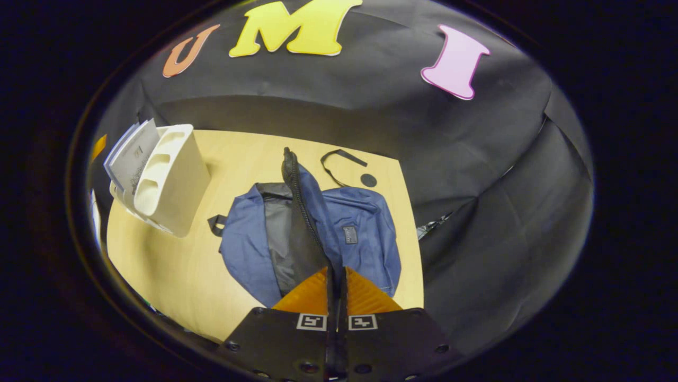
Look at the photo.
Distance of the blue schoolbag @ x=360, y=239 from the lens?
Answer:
roughly 35.8 centimeters
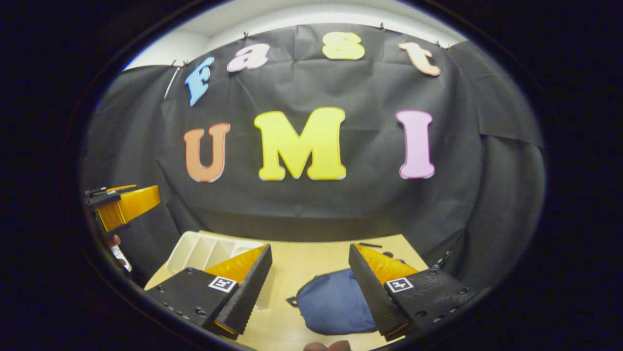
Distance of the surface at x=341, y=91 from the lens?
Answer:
roughly 48.7 centimeters
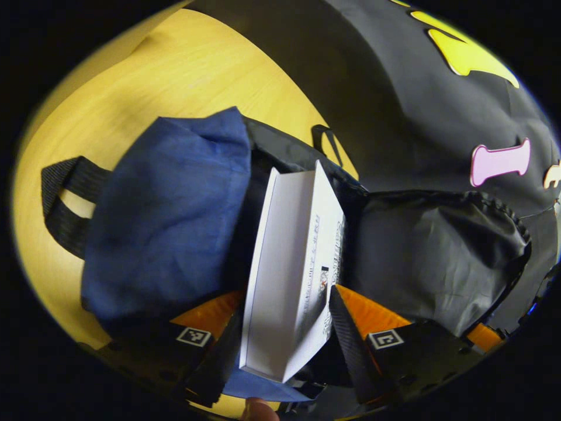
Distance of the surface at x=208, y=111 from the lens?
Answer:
roughly 16.2 centimeters
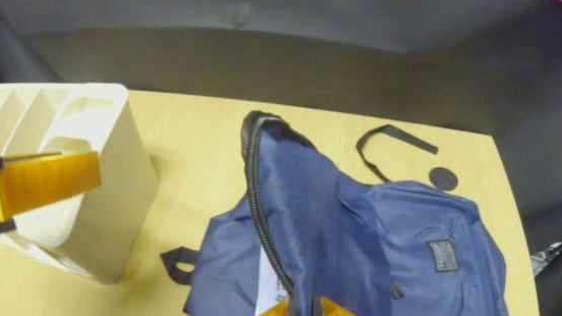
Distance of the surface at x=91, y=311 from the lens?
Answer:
roughly 37.2 centimeters
